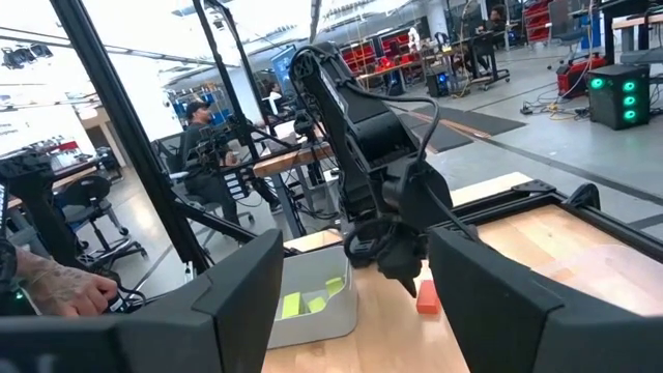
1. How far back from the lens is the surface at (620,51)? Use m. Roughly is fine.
About 3.44 m.
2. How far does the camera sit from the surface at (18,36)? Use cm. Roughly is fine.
It's 300 cm away.
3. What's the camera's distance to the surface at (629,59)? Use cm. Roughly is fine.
Somewhere near 307 cm.
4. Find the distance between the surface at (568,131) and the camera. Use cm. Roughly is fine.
Roughly 325 cm from the viewpoint.
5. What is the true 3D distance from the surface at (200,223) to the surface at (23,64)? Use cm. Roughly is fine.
About 501 cm.
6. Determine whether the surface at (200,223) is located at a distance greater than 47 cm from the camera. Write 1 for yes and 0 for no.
1
